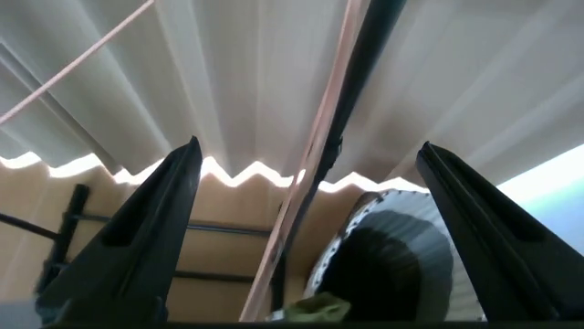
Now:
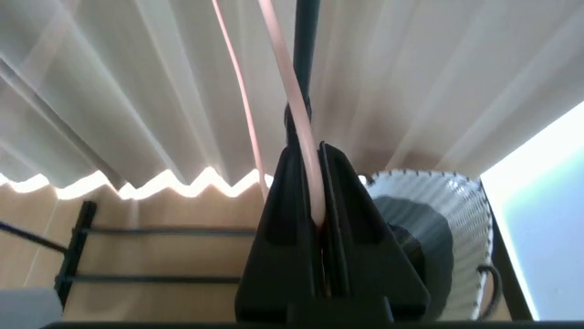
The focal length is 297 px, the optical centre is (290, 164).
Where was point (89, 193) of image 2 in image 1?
[82, 174]
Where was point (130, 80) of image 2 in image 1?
[135, 71]
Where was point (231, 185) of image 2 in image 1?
[232, 175]
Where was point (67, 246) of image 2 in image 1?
[56, 231]
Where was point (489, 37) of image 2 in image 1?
[520, 59]
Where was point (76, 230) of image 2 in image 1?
[66, 215]
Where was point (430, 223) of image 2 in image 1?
[430, 241]
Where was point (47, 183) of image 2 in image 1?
[39, 160]
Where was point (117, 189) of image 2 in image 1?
[111, 173]
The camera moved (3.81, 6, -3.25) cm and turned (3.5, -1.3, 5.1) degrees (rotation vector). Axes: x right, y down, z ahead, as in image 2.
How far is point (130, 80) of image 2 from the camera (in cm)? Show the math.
Match in image 1: (135, 71)
Lens distortion: small
Corrected for the turn = (135, 71) rotated by (-3.5, 1.3, -5.1) degrees = (139, 105)
Disparity in y = 105 - 80 = 25 px
Pixels from centre = 105 - 164 = -59 px
Depth = (focal length × move down - pixels from centre × move ahead) / disparity = (297 × 6 - (-59) × (-3.25)) / 25 = (1782 - 191.75) / 25 = 1590.25 / 25 = 63.6 cm
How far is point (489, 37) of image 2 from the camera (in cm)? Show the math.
Match in image 1: (520, 59)
Lens distortion: small
Corrected for the turn = (520, 59) rotated by (-3.5, 1.3, -5.1) degrees = (516, 57)
Disparity in x = 516 - 489 = 27 px
Pixels from centre = 516 - 290 = 226 px
Depth = (focal length × move right - pixels from centre × move ahead) / disparity = (297 × 3.81 - 226 × (-3.25)) / 27 = (1131.57 - (-734.5)) / 27 = 1866.07 / 27 = 69.1 cm
